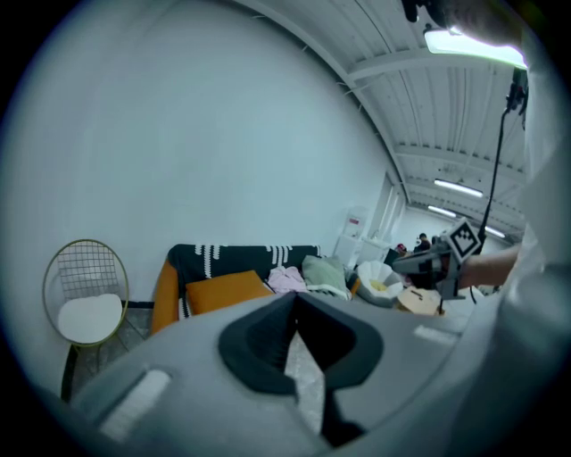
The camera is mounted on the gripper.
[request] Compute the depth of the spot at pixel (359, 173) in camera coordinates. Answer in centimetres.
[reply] about 223cm
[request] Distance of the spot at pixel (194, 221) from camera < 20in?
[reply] no
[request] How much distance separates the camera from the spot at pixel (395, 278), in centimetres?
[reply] about 233cm
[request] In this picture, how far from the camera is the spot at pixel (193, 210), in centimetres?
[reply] about 95cm
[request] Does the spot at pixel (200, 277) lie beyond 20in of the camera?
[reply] yes
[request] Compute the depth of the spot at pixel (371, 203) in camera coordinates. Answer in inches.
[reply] about 115in
